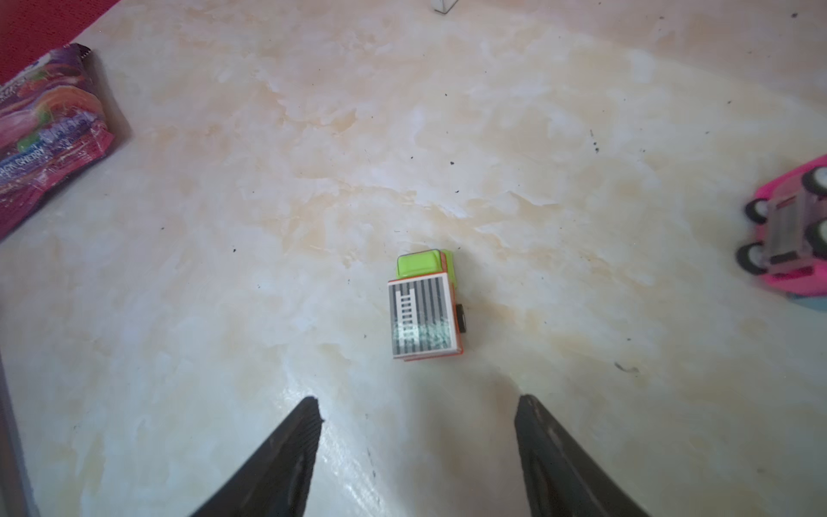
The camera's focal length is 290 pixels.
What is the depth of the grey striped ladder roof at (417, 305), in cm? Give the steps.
Real size ≈ 2.7 cm
Opposite edges: (390, 308), (455, 301)
Size in the image = √((455 - 390)² + (308 - 301)²) = 65 px
Distance from the camera = focal length · real size / size in the image = 290 · 2.7 / 65 = 12.0 cm
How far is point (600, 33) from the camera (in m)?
0.19
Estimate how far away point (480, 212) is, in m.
0.16
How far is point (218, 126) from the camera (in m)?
0.23
